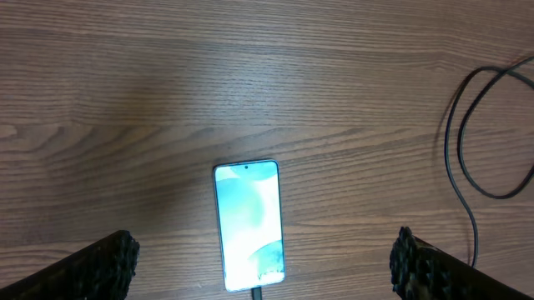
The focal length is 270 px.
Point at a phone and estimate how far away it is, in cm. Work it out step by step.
Position in the image: (247, 186)
Edge pixels: (219, 228), (281, 222)
Size in the image = √((281 - 219)² + (228 - 222)²) = 62 px
Physical size ≈ 7.3 cm
Depth = focal length × physical size / size in the image = 270 × 7.3 / 62 = 31.8 cm
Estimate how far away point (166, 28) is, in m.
0.276
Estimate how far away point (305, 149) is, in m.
0.331
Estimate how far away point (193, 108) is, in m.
0.294
